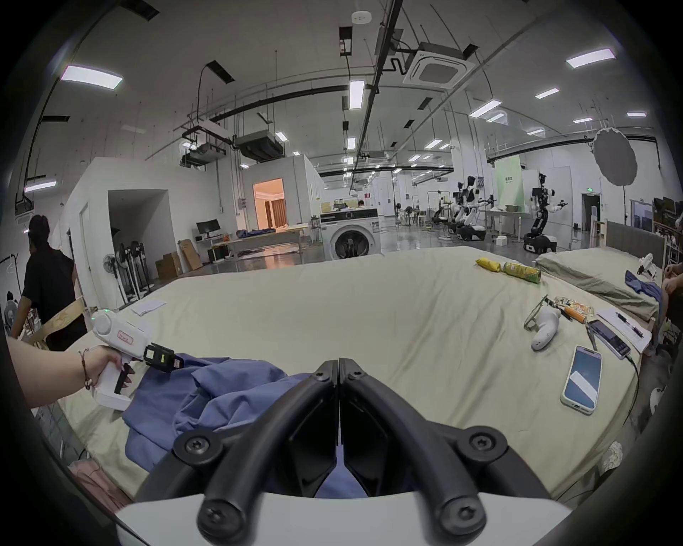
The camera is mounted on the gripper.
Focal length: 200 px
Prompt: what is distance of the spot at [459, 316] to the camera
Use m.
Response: 0.422 m.

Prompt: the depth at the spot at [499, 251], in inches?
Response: 120.4 in.

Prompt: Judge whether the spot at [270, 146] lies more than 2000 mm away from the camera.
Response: Yes.

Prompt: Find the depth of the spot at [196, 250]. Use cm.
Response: 493.5 cm.

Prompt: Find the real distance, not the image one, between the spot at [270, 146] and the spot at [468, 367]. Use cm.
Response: 666.8 cm.

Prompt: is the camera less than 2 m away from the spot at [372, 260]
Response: Yes.

